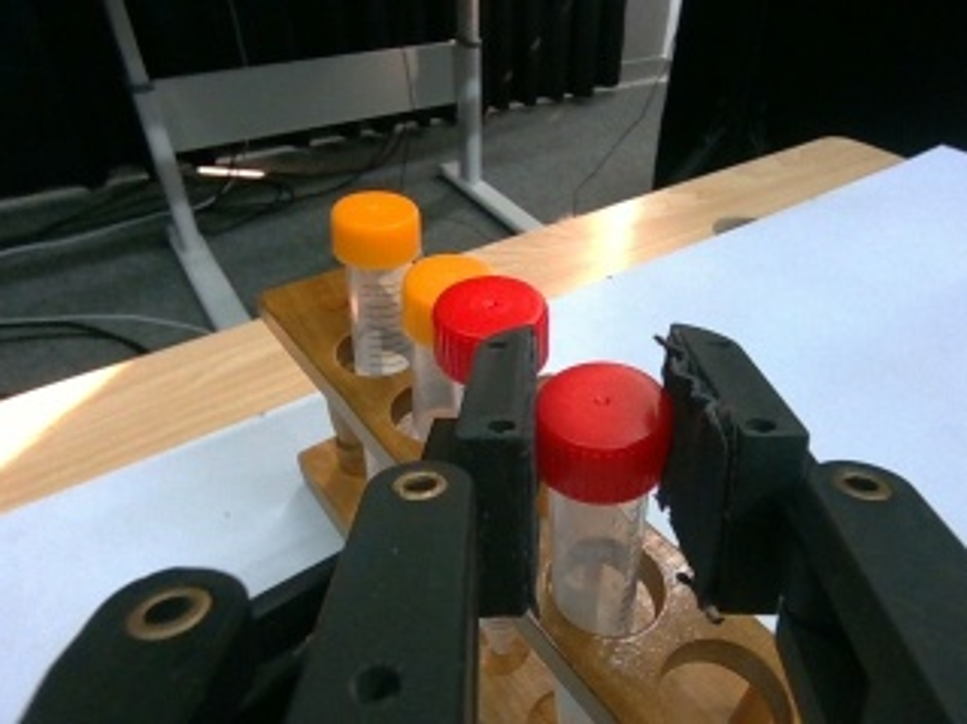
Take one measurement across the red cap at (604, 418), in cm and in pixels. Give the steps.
Physical size: about 1.9 cm
Edges: (604, 365), (604, 504)
Apparent size = 504 - 365 = 139 px
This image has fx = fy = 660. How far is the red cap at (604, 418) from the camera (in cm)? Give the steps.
Distance = focal length * physical size / apparent size = 660 * 1.9 / 139 = 9.0 cm
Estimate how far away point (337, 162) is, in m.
1.958
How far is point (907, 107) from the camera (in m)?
1.123
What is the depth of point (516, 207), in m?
1.696
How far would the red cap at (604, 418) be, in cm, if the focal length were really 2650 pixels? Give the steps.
Distance = focal length * physical size / apparent size = 2650 * 1.9 / 139 = 36.2 cm
